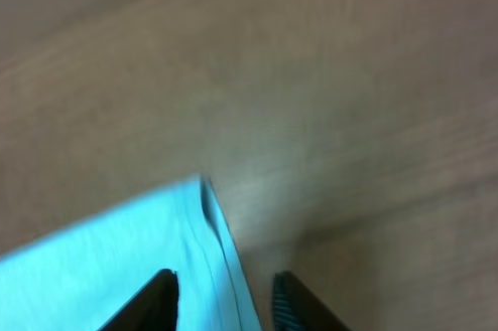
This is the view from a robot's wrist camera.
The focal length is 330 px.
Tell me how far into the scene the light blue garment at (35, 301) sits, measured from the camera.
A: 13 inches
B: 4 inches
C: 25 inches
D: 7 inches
D: 7 inches
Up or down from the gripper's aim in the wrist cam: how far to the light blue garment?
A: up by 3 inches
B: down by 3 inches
B: down by 3 inches
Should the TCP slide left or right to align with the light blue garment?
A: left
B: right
A: left
